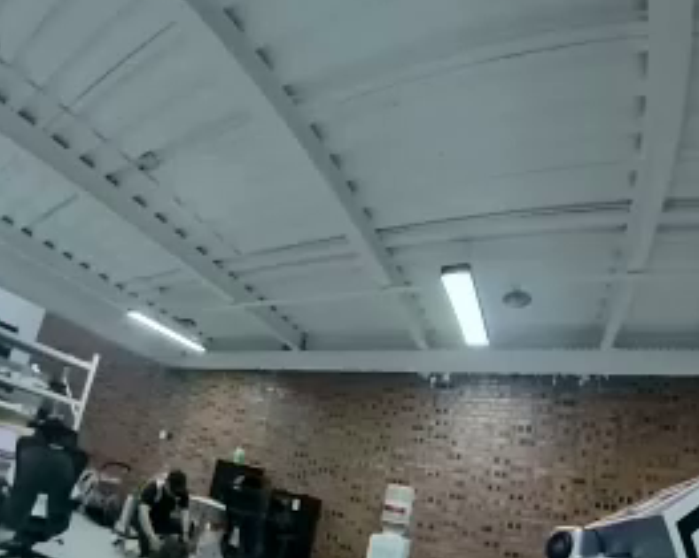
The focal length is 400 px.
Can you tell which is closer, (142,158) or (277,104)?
(277,104)

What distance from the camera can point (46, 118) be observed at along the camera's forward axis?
6.660ft

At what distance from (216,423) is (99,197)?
327.3 cm

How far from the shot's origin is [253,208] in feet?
9.337

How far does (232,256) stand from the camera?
3415mm

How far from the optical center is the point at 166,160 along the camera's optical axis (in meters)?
2.425

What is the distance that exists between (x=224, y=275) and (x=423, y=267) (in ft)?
5.724

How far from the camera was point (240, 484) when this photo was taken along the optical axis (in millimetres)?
2917

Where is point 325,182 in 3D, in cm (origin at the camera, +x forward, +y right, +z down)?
(228.8, -11.9, -53.8)

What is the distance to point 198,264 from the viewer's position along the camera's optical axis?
3.327m

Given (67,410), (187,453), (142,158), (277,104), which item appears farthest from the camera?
(187,453)

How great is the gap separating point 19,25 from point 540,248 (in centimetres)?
337.2

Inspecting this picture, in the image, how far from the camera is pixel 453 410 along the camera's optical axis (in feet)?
12.670

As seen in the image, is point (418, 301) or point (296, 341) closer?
point (418, 301)

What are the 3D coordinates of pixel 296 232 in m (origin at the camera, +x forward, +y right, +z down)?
(3.073, -0.387, -0.355)

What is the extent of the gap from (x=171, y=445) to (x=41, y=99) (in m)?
4.438

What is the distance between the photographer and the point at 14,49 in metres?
1.581

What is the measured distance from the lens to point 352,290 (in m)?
3.760

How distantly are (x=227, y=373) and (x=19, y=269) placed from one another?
2.889 m

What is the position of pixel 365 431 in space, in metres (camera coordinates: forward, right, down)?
(4.022, 0.216, 1.547)

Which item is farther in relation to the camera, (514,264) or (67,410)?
(67,410)

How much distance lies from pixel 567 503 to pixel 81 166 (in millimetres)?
4635

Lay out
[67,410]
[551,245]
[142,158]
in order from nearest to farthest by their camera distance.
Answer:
[142,158] < [551,245] < [67,410]
